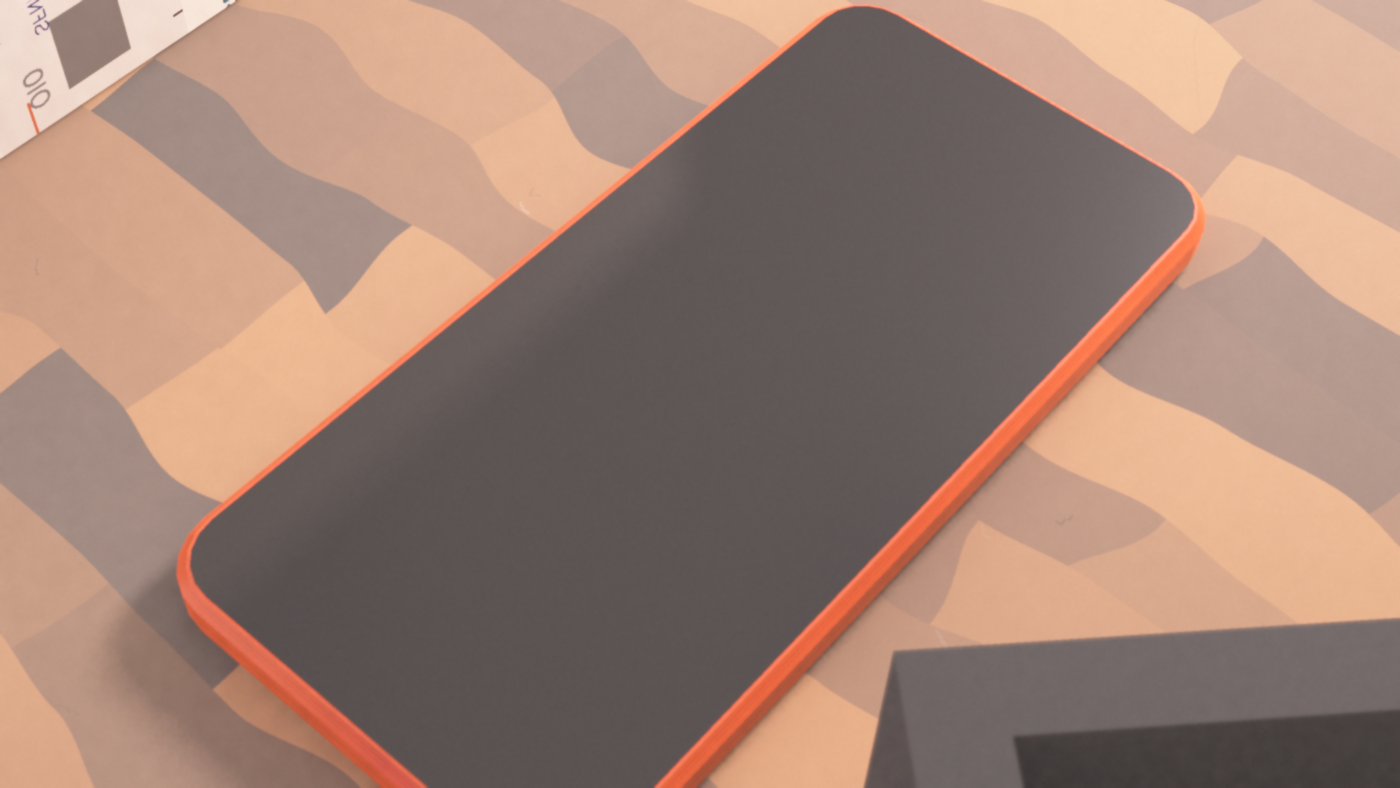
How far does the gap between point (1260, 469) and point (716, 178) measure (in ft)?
0.302

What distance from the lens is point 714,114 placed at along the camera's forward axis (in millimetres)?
309

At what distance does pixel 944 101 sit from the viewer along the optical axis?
0.312m

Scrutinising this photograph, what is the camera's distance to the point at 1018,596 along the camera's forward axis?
267mm

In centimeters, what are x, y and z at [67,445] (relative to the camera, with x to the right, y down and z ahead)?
(-9.0, 0.7, 27.7)

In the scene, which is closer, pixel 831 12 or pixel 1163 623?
pixel 1163 623

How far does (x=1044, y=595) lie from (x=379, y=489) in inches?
3.62

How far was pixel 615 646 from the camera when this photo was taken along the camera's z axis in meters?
0.251

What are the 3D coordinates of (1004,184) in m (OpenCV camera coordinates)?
(0.047, -0.032, 0.302)

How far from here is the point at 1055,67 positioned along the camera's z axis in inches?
12.98

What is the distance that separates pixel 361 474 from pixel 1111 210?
0.121 m

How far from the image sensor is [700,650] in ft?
0.824

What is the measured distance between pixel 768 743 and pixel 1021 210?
0.096 m

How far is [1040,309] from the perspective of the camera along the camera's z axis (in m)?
0.287

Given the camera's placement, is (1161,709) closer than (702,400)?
Yes

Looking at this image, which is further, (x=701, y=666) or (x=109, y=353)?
(x=109, y=353)

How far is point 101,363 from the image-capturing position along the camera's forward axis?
0.286m
